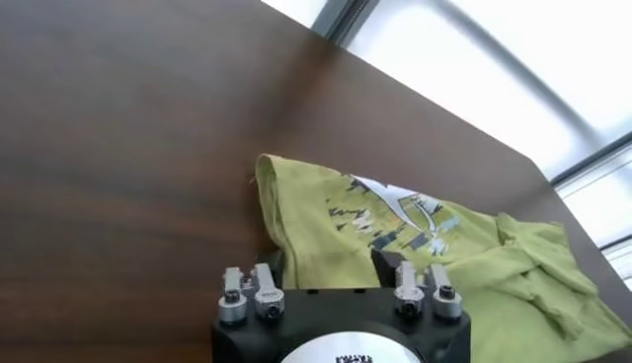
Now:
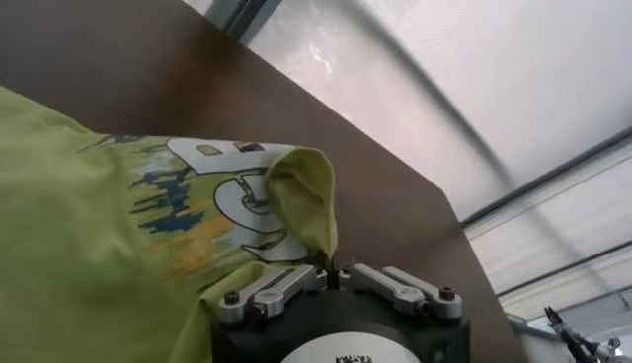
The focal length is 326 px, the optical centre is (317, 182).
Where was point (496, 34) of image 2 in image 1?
out of view
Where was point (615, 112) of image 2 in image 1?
out of view
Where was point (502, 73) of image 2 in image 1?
out of view
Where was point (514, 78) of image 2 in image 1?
out of view
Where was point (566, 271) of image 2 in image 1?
out of view
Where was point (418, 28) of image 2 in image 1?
out of view
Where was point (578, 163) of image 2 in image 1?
out of view
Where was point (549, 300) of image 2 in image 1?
out of view
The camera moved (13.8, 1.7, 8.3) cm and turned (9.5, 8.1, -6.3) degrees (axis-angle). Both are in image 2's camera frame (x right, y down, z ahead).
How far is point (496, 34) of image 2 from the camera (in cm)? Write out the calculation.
In image 1: out of view, so can't triangulate
Depth ≈ 75.0 cm
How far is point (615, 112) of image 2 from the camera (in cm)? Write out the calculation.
In image 1: out of view, so can't triangulate
Depth ≈ 98.2 cm
